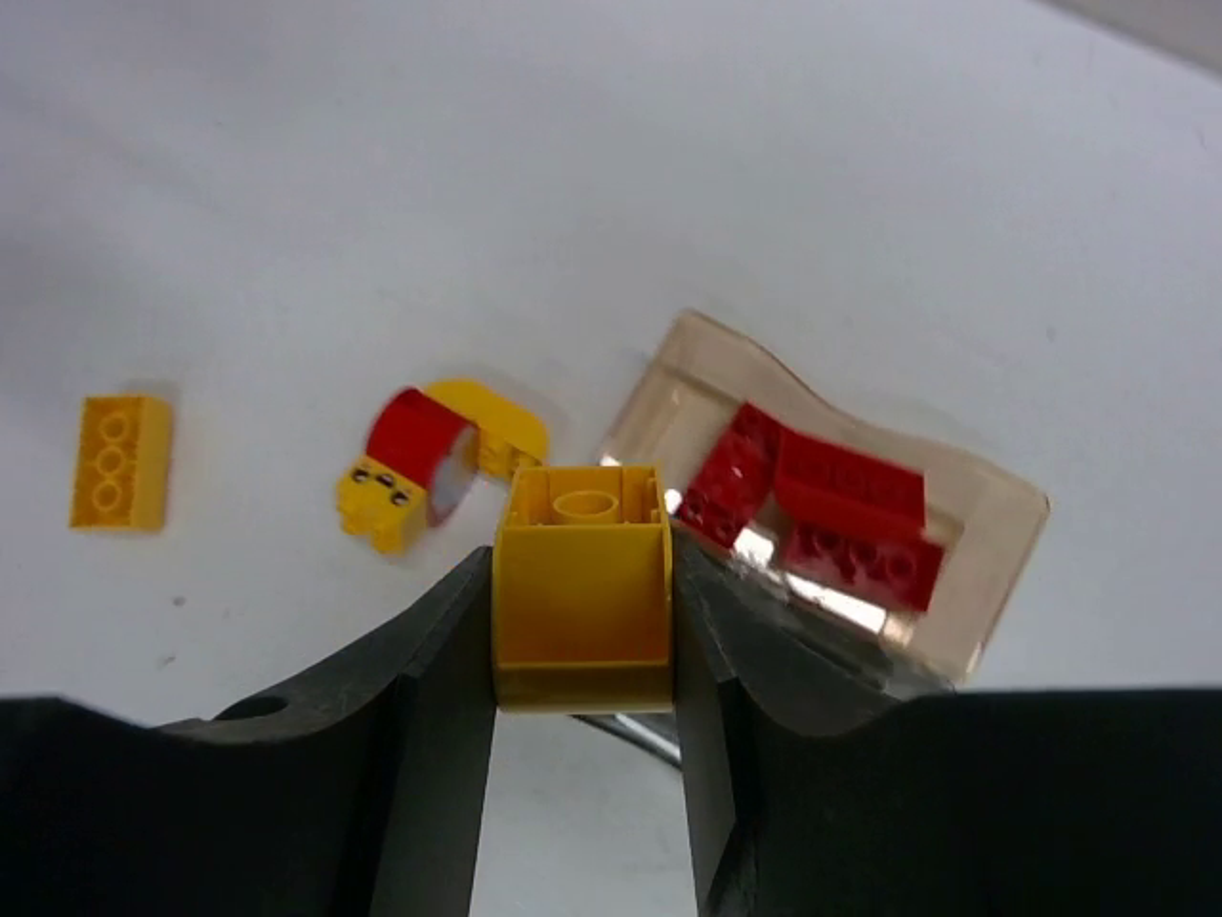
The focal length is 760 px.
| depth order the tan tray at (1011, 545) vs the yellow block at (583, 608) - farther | the tan tray |
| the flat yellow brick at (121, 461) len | 0.063 meters |
